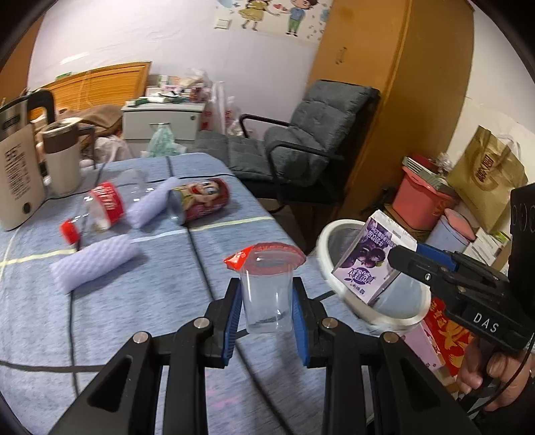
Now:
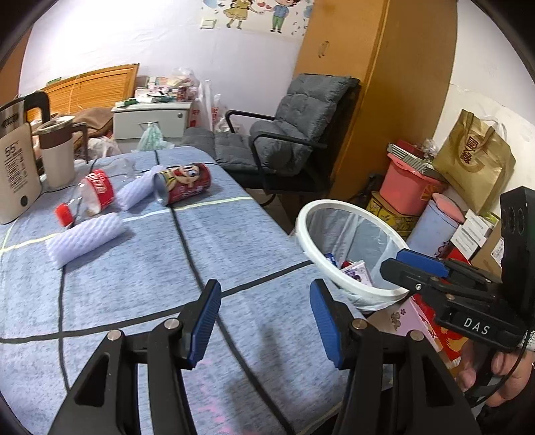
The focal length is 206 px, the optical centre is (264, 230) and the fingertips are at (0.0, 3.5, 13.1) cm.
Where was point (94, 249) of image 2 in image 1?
[105, 274]
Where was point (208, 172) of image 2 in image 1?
[226, 187]
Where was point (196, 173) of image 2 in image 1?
[215, 191]
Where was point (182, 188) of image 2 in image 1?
[199, 207]
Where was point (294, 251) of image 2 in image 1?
[317, 280]
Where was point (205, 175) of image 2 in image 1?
[224, 191]
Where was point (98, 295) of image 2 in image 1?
[112, 328]
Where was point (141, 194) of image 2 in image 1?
[155, 210]
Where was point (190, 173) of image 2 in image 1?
[208, 190]
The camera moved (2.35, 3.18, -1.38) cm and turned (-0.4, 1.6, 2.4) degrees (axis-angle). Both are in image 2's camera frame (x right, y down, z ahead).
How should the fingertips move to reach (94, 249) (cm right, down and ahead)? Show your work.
In image 1: (105, 274)
Lens distortion: too large to triangulate
Depth by eye: about 18.5 cm
Right of the camera: about -20.5 cm
Down from the camera: about 2.3 cm
Offset = (right, down, depth) - fingertips = (-20.5, 2.3, 18.5) - (0.0, 3.5, 13.1) = (-20.5, -1.2, 5.4) cm
Between the fingers? no
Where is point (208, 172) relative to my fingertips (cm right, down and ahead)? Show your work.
In image 1: (226, 187)
Lens distortion: too large to triangulate
Depth by eye: about 31.2 cm
Right of the camera: about -9.0 cm
Down from the camera: about -9.3 cm
Offset = (right, down, depth) - fingertips = (-9.0, -9.3, 31.2) - (0.0, 3.5, 13.1) = (-9.0, -12.8, 18.1) cm
Between the fingers? no
